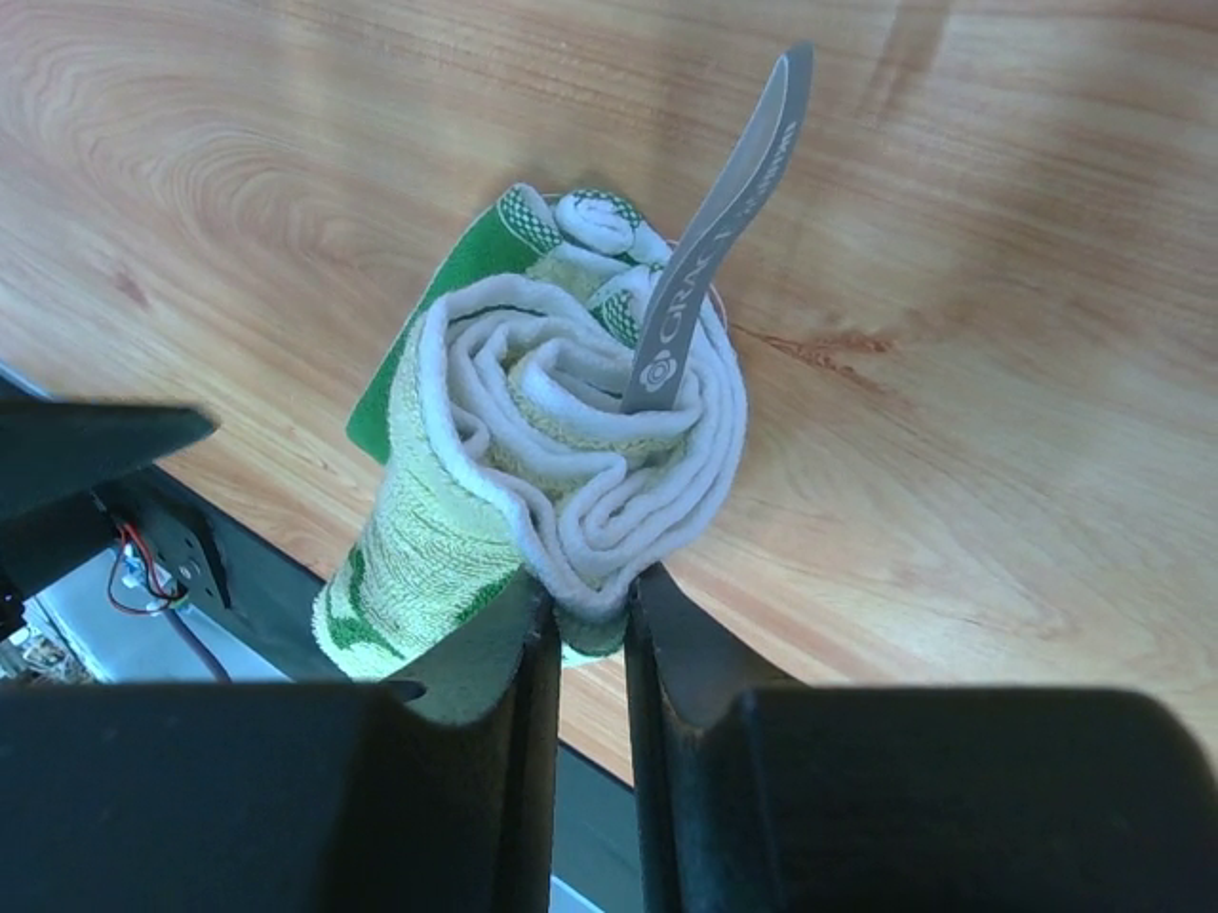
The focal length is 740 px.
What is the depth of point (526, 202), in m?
0.139
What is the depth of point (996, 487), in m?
0.130
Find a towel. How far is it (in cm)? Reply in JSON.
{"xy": [571, 447], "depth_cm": 11.9}
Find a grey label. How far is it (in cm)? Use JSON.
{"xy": [714, 229], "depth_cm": 12.6}
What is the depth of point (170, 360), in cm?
28.8
